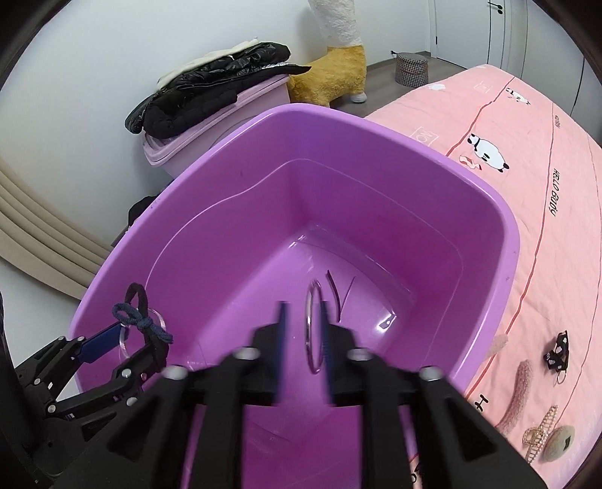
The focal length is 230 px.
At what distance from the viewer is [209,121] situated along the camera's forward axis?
2.259 feet

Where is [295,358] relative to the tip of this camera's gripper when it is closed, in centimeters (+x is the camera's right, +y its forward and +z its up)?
(-1.0, 14.2, -9.1)

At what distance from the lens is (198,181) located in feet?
0.607

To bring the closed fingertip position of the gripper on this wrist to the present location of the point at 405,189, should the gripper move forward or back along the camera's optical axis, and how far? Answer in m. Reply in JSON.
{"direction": "forward", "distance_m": 0.051}

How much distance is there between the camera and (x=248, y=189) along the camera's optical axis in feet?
0.766

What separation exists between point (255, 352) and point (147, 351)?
9.8 centimetres

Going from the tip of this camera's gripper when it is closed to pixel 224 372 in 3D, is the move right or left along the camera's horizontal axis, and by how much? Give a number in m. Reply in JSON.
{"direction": "left", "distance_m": 0.028}

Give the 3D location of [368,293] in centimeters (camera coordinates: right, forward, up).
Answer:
(8.5, 28.9, -4.8)

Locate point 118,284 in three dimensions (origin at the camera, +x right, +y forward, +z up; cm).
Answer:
(-17.4, 16.7, -2.6)

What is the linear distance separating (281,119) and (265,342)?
0.202m

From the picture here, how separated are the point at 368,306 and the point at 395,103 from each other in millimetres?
523

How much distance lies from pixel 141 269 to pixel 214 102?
0.745m

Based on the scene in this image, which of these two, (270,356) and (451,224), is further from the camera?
(451,224)

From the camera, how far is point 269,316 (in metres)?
0.300

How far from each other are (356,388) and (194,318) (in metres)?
0.267

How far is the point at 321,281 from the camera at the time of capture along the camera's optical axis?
30.8 centimetres

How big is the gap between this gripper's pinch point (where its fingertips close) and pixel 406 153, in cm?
14.2

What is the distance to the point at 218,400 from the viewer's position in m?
0.056

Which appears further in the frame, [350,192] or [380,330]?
[380,330]

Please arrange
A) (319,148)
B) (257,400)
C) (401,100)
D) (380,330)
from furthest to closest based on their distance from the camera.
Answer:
(401,100), (380,330), (319,148), (257,400)

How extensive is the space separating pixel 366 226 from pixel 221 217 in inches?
6.44

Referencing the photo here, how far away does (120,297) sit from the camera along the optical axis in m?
0.173

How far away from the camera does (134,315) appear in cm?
13.0

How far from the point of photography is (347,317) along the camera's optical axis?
282 mm

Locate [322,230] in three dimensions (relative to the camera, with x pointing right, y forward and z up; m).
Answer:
(0.029, 0.335, 0.038)

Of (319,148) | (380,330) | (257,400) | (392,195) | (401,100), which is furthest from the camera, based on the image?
(401,100)
